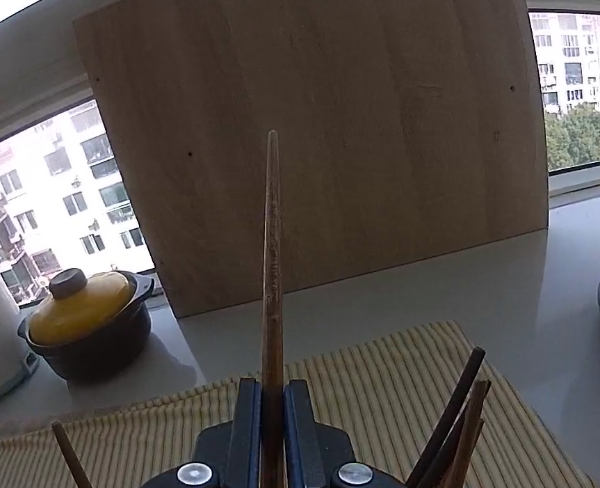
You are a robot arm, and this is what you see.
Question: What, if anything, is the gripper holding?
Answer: A tapered wooden chopstick

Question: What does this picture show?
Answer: It shows a gripper with a wooden chopstick-like stick in its jaws, in front of a large wooden board on a windowside counter.

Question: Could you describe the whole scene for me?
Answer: A gripper holds a tapered wooden stick upright above a striped mat on a pale surface by a window, with more sticks poking up near the bottom of the view. A large wooden board leans at the back, and a dark pot with a yellow lid sits to the left. Apartment buildings and some greenery can be seen outside.

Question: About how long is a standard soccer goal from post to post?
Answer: A full-size soccer goal is about 7.32 metres (8 yards) wide between the posts.

Question: Which is at a greater distance from the camera, the upright chopstick at (272, 246) or the spot at (399, 244)?
Answer: spot at (399, 244)

